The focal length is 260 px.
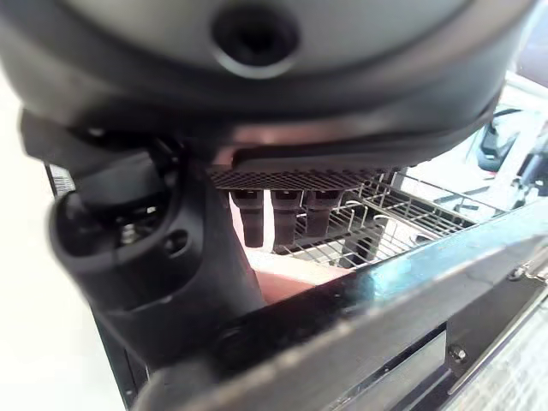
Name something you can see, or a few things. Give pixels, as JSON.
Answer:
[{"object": "pink plate", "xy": [294, 280]}]

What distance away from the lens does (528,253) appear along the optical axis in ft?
0.31

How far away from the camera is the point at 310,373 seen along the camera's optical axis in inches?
2.56

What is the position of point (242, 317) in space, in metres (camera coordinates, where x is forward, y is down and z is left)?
(0.065, 0.026, 0.008)

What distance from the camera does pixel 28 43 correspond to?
0.04 metres

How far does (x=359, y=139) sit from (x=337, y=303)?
0.142ft

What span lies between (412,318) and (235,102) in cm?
8.8

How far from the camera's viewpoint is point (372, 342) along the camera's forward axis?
7.9 cm

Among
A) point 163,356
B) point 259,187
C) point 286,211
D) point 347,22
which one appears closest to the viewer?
point 347,22

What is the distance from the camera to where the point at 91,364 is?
0.35 m

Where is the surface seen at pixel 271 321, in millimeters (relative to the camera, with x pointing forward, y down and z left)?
(65, 27, 0)

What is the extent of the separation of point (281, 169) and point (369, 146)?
0.02m

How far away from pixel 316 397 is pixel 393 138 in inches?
2.80

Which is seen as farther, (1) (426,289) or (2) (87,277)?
(1) (426,289)

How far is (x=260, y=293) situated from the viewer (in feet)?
0.27

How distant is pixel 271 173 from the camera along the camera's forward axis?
7.7 cm

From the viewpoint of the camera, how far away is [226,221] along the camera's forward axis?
62 millimetres

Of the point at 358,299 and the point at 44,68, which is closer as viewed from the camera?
the point at 44,68
